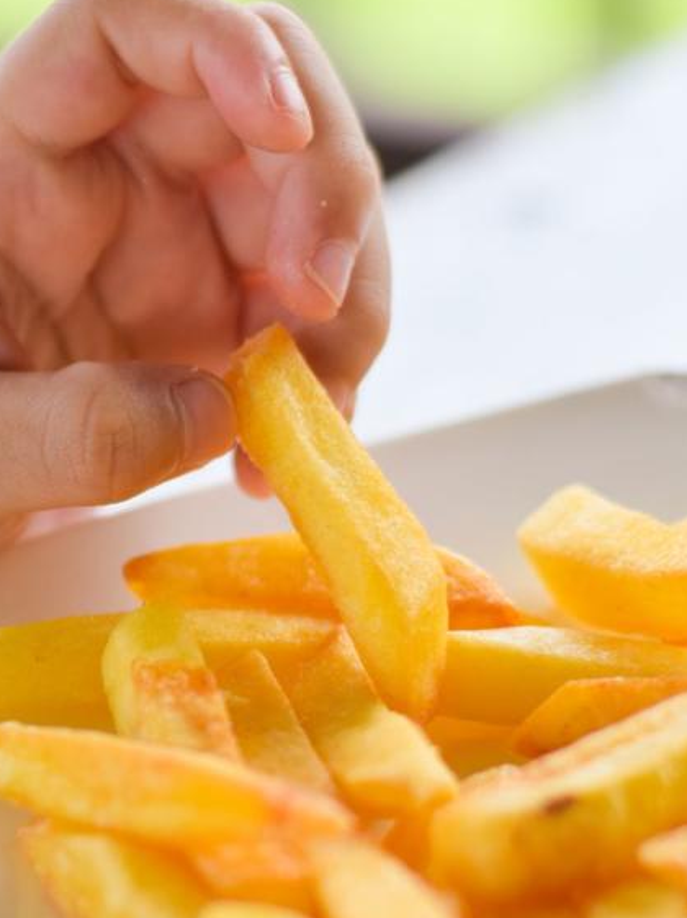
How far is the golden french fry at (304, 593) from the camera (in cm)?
57.1
